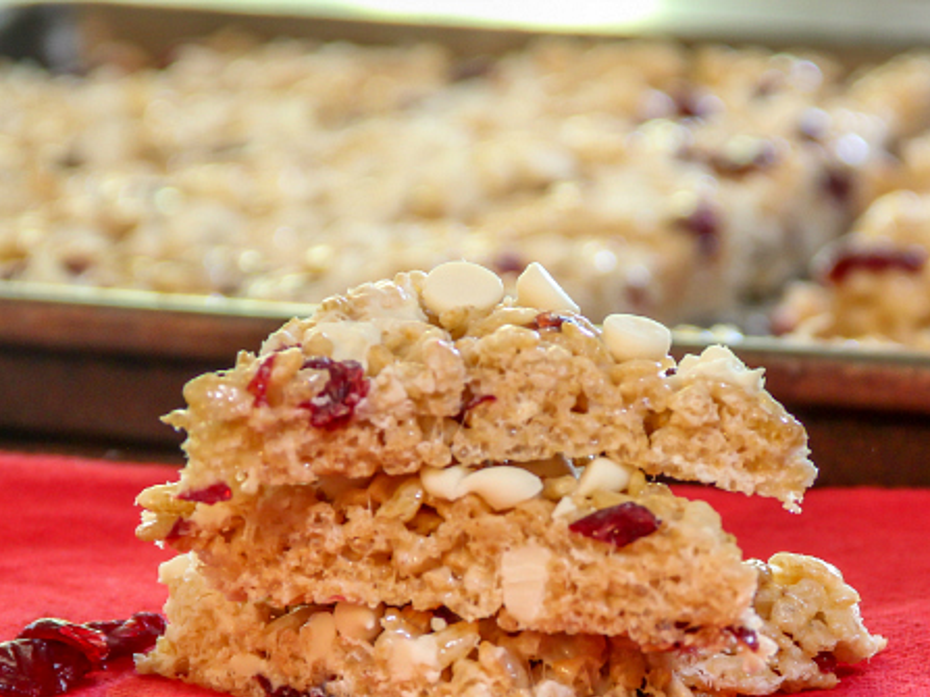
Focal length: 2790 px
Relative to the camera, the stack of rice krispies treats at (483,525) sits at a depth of 266 millimeters.
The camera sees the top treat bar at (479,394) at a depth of 267 millimeters.
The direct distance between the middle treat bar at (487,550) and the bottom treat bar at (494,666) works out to 11 millimeters.
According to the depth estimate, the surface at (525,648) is 268 millimeters from the camera.
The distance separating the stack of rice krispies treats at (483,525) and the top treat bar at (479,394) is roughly 13 millimeters.
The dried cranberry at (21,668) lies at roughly 278 millimeters from the camera.
